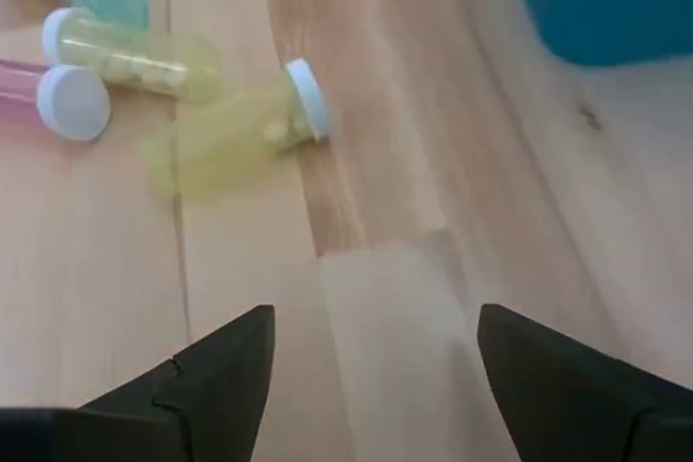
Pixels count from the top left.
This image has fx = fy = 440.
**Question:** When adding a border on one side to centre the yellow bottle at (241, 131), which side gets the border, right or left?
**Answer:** left

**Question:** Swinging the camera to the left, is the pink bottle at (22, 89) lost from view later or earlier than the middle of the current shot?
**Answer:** later

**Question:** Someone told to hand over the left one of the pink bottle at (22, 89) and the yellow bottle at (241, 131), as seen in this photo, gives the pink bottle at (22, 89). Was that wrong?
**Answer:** no

